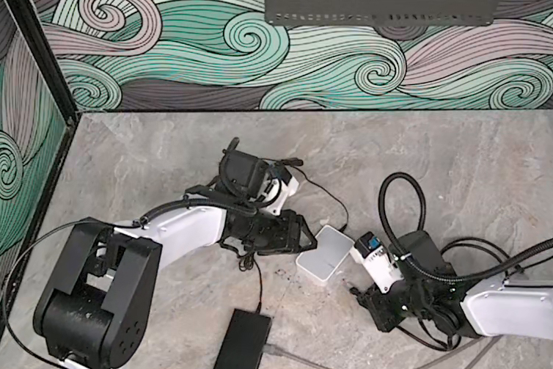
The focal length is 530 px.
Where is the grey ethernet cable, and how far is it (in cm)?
(274, 350), 87.3 cm
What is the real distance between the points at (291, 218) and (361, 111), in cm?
49.1
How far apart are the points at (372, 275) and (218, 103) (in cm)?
59.7
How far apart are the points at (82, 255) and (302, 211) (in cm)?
59.0
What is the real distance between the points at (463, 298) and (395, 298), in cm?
16.6
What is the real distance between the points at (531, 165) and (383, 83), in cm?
37.3
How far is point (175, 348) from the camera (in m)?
0.888
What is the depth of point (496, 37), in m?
1.144
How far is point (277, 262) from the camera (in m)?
0.990
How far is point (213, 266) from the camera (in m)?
0.991
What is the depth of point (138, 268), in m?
0.512
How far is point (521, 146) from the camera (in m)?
1.187
